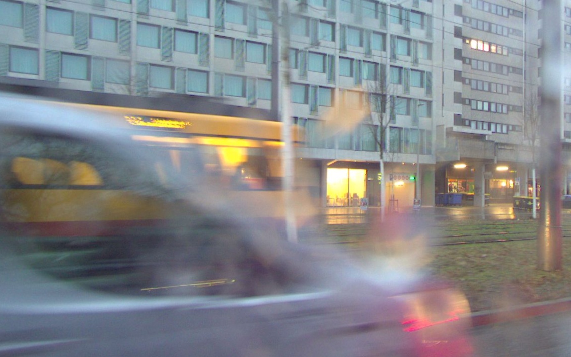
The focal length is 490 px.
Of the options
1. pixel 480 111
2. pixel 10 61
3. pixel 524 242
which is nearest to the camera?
pixel 524 242

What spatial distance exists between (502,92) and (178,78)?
52.3 metres

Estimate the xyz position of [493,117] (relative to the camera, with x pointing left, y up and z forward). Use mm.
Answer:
(-30449, 8510, 70399)

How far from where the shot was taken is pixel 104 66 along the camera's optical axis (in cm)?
3551

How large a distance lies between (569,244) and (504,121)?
66638 mm

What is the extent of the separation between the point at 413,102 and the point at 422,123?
7.38 feet

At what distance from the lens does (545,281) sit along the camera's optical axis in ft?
23.0

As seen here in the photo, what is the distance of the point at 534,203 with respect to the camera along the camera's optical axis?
8.20m

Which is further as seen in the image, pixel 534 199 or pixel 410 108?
pixel 410 108

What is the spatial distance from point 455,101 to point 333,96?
26534 mm

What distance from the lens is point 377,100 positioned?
20204 millimetres

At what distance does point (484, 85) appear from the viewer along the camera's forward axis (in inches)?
2759

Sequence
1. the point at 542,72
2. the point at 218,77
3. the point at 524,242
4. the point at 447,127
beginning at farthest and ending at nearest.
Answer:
the point at 447,127 → the point at 218,77 → the point at 524,242 → the point at 542,72

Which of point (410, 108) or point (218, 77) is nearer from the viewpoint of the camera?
point (218, 77)

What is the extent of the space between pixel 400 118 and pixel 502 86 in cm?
3324

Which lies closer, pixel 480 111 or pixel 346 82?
pixel 346 82

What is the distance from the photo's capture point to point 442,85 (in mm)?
62384

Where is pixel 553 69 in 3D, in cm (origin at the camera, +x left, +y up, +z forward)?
(-448, 175, 802)

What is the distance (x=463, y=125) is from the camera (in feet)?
191

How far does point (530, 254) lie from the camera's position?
9.62 meters

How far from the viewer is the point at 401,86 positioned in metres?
47.6

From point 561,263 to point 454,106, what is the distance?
193 feet

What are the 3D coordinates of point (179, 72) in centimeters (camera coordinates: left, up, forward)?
(789, 764, 3763)
